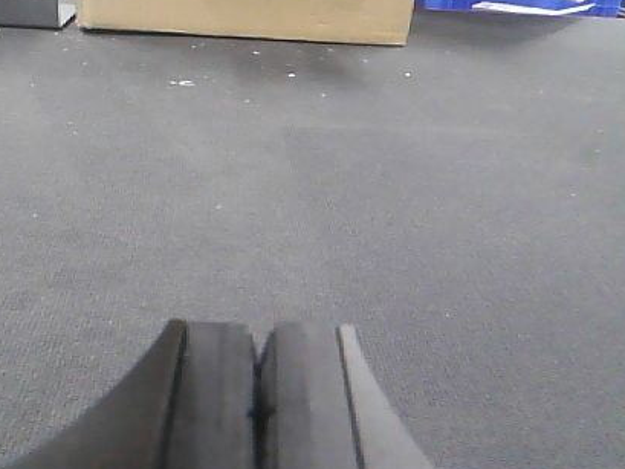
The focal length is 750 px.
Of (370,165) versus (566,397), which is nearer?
(566,397)

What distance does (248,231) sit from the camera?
0.472 metres

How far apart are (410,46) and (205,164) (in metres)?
0.562

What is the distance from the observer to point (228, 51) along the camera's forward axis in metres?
0.910

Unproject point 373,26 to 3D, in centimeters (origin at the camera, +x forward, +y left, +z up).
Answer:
(102.4, -8.2, 28.0)

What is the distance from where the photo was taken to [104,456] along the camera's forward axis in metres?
0.079

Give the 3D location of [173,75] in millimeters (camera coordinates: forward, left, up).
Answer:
(794, 148, 170)

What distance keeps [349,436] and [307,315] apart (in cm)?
30.1

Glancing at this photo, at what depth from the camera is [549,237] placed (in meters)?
0.514

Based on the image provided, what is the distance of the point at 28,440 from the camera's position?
28.2cm

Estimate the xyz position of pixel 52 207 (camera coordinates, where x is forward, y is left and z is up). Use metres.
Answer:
(0.474, 0.167, 0.018)

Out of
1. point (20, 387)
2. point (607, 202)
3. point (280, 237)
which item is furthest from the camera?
point (607, 202)

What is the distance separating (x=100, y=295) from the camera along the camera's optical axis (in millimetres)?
383

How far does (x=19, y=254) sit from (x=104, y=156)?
0.166m

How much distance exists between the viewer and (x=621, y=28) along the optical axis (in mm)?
1303

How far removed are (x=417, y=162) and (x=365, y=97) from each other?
19.4 cm

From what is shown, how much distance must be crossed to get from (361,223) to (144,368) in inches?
16.05

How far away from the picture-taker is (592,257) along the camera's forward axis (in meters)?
0.492

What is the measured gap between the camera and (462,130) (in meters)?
0.713

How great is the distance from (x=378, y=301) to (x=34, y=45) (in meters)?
0.627

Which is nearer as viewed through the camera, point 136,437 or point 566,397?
point 136,437

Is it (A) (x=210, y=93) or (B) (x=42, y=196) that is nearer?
(B) (x=42, y=196)

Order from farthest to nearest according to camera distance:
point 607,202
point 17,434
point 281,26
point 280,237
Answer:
point 281,26 > point 607,202 > point 280,237 > point 17,434
